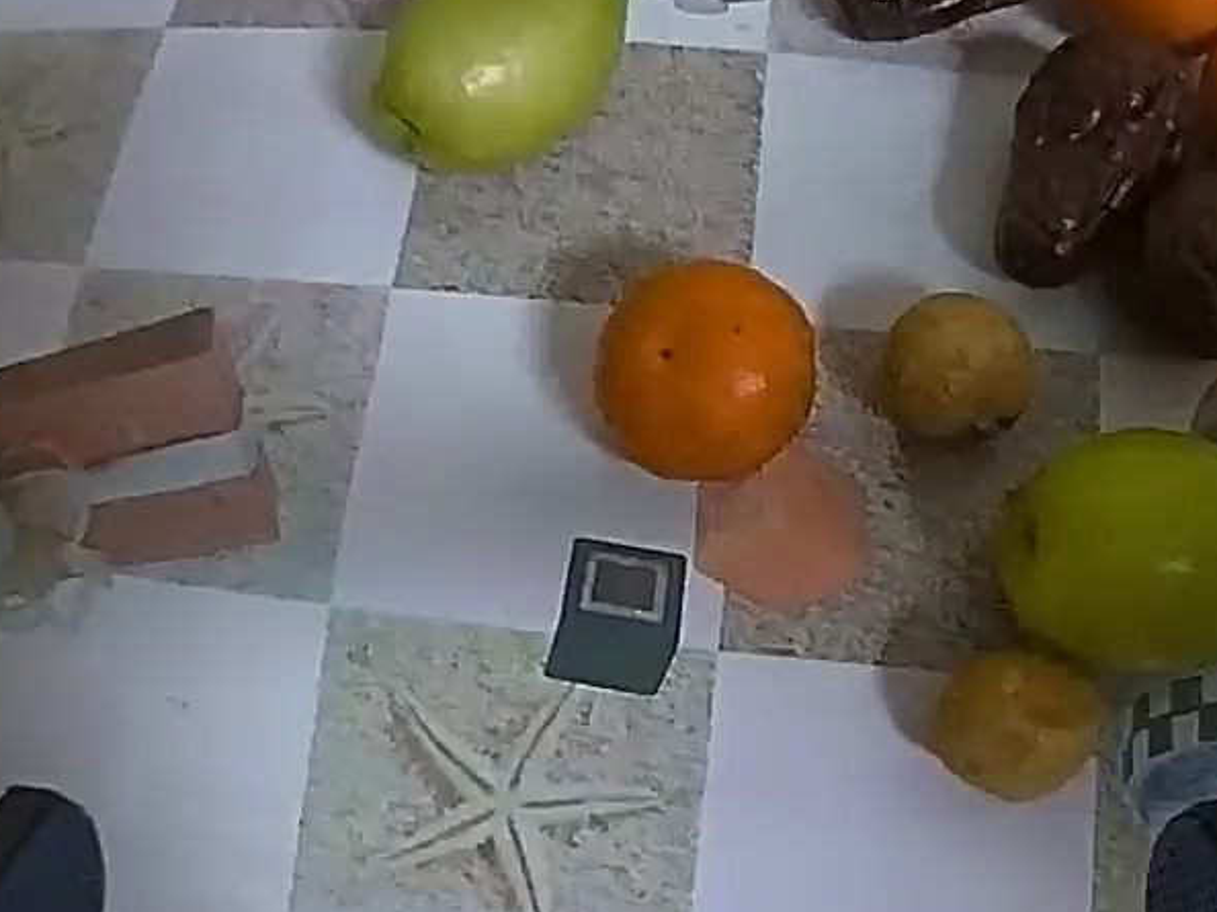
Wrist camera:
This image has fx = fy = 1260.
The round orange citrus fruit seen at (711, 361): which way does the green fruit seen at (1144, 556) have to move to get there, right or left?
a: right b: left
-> b: left
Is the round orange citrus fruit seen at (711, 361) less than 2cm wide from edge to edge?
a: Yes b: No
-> b: No
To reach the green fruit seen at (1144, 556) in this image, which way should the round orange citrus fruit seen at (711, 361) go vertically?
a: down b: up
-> a: down
